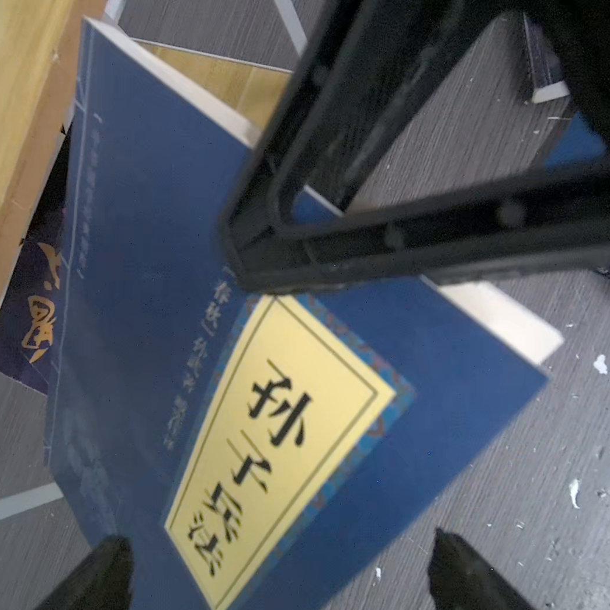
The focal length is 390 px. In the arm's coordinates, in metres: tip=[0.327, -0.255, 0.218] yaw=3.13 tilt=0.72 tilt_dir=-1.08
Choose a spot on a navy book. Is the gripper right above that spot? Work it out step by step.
Navy book: at (280, 437)
Going straight down, the gripper lands at: (282, 553)
Gap right in the image: about 0.003 m
Gap up in the image: about 0.027 m
Image right, in the arm's axes = (cos(yaw), sin(yaw)) = (cos(3.13), sin(3.13)) = (-1.000, 0.012)
Image up, in the arm's axes = (-sin(yaw), cos(yaw)) = (-0.012, -1.000)
Move = gap right * image right + gap up * image up = 0.003 * (-1.000, 0.012) + 0.027 * (-0.012, -1.000) = (-0.003, -0.027) m
Goal = tip + move = (0.327, -0.255) + (-0.003, -0.027) = (0.324, -0.282) m
Distance to move = sqrt((-0.003)^2 + (-0.027)^2) = 0.027 m
Lined up (within 0.02 m)? 0.027 >= 0.02, so no
